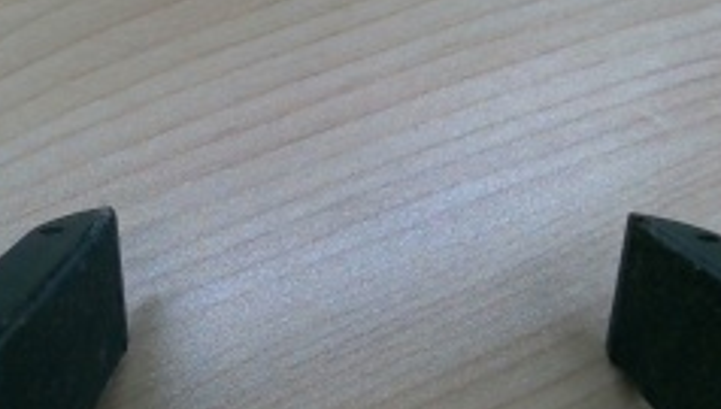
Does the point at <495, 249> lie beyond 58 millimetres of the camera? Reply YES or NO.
YES.
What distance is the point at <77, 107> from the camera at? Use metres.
Roughly 0.129 metres.
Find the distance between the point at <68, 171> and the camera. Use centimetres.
Roughly 12.1 centimetres.
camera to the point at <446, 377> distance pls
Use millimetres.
Roughly 104 millimetres.
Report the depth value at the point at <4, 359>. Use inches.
Roughly 2.4 inches.
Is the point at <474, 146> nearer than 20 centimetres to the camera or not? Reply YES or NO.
YES.
